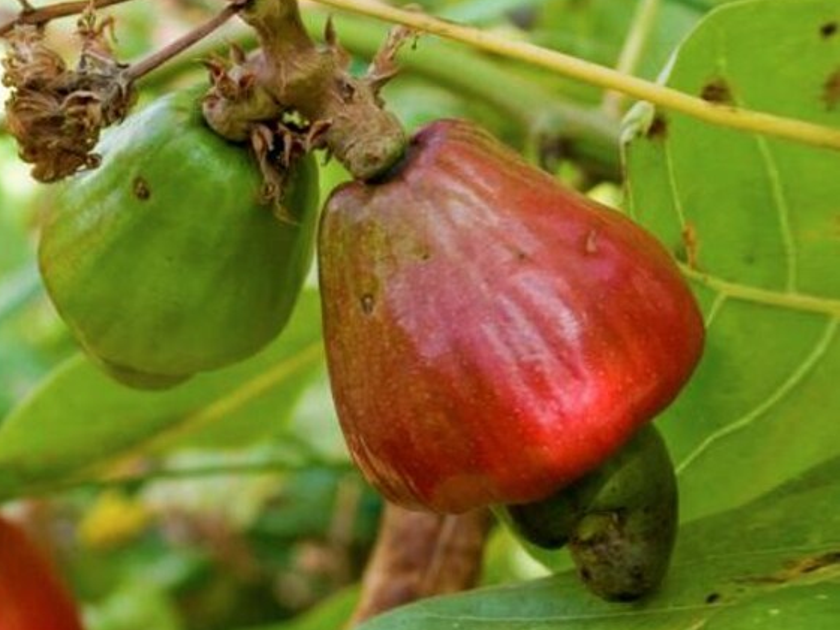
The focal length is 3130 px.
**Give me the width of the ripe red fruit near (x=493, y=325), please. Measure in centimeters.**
5.3 cm

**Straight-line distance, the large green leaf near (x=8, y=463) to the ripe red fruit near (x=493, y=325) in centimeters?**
18.6 cm

